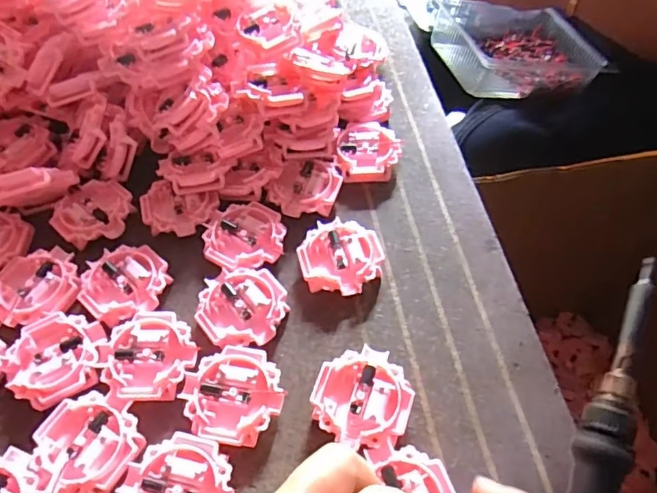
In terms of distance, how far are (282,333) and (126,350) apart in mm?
91

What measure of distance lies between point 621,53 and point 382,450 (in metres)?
0.650

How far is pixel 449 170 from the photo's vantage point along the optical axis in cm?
40.0

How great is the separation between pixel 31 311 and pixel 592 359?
2.732ft

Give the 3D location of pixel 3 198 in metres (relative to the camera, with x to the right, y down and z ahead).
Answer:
(-0.212, -0.031, 0.349)

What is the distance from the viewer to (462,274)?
0.346m

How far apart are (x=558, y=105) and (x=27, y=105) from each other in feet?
2.010

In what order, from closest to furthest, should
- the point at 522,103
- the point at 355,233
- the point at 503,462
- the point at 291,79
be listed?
1. the point at 503,462
2. the point at 355,233
3. the point at 291,79
4. the point at 522,103

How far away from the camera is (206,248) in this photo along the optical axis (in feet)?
1.152

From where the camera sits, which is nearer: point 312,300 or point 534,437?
point 534,437

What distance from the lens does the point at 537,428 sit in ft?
0.946

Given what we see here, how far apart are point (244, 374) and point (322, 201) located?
133 millimetres

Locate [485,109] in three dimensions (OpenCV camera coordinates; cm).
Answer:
(21.0, -18.2, 71.6)

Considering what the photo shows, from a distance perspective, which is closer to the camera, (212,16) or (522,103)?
(212,16)

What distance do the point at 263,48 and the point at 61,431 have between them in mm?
275

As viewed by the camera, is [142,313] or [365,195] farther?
[365,195]

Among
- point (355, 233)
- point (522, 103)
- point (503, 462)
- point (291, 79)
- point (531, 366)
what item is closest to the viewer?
point (503, 462)

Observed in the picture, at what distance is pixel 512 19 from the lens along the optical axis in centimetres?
79.5

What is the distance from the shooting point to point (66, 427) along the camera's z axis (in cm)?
28.7

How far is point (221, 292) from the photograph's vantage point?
32.9 centimetres

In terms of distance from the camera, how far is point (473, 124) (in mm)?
695

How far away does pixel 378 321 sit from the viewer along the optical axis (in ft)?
1.086

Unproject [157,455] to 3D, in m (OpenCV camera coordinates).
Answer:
(-0.088, 0.107, 0.274)
